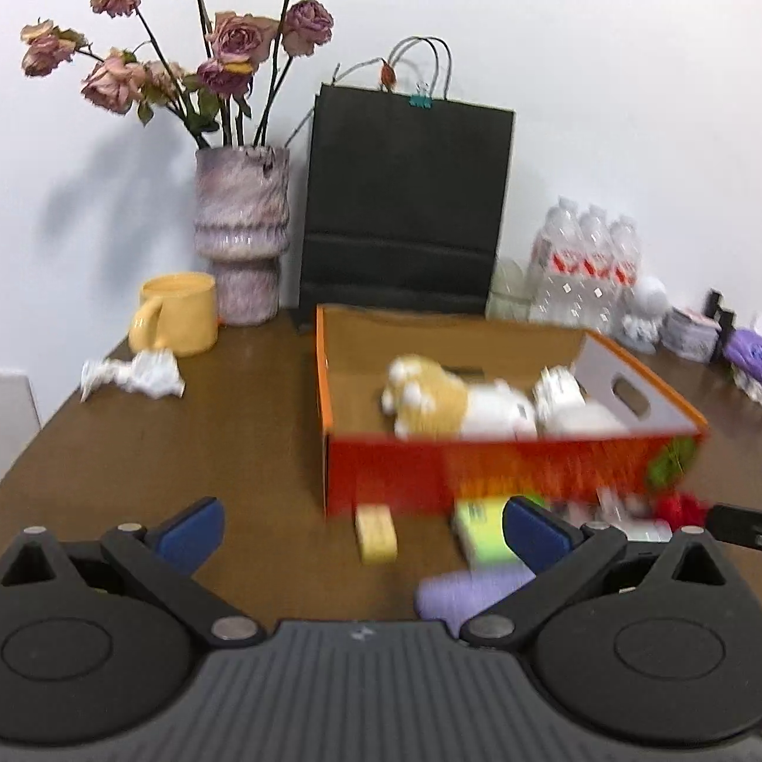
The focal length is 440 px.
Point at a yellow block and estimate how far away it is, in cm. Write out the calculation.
Location: (374, 519)
Edges: (357, 537), (394, 530)
Size in pixels = sqrt((394 - 357)^2 + (537 - 530)^2) = 38 px
Real size ≈ 2.3 cm
Depth = focal length * real size / size in pixels = 440 * 2.3 / 38 = 26.6 cm
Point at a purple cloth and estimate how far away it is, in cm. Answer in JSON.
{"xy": [455, 596], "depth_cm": 22.2}
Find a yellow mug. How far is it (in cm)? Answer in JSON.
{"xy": [176, 318], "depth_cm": 45.8}
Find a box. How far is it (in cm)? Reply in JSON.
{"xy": [367, 466], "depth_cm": 25.9}
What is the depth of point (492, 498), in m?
0.29
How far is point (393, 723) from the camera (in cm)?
4.1
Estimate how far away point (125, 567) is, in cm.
7.2
